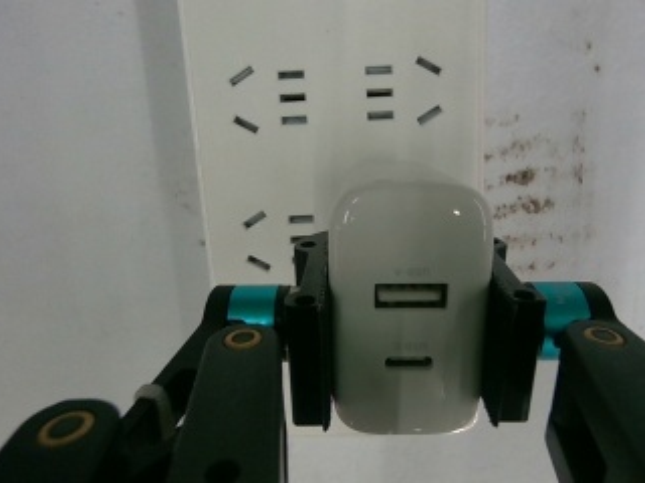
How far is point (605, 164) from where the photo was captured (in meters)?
0.152

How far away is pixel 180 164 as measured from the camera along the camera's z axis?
164 mm

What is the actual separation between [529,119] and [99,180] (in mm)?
159

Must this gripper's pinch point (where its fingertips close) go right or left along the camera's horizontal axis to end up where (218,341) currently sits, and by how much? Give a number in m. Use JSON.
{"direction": "left", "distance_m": 0.033}

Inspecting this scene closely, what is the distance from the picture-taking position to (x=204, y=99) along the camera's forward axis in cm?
13.1

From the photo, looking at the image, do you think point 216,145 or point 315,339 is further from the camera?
point 216,145

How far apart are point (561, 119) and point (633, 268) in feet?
0.212

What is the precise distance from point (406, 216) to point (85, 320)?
0.502 ft

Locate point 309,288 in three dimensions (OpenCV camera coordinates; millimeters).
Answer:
(-2, 9, 83)

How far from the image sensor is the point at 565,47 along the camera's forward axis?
14.5 centimetres

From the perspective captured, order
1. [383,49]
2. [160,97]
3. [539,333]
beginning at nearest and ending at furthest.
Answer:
[539,333]
[383,49]
[160,97]

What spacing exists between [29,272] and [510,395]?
0.590 ft

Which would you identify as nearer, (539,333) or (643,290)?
(539,333)

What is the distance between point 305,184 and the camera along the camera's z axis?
13.3 cm

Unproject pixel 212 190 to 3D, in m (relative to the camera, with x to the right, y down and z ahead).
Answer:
(-0.033, -0.016, 0.136)

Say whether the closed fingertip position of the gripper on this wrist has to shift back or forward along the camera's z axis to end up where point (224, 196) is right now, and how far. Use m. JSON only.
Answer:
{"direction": "forward", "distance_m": 0.025}

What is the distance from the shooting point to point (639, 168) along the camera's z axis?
0.152m

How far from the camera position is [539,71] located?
14.8 cm

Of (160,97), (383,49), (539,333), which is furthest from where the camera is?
(160,97)

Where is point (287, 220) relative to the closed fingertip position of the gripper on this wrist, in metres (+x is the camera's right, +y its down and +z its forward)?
(-0.027, -0.013, 0.024)

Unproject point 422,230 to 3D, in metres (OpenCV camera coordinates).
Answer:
(0.019, -0.002, 0.081)

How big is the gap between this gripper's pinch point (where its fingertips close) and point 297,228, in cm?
3.6

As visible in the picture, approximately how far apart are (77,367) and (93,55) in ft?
0.400

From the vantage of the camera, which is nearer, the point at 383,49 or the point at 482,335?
the point at 482,335

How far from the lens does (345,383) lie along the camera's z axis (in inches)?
3.51

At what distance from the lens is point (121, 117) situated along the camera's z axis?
162mm

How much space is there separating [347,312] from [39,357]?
16.0cm
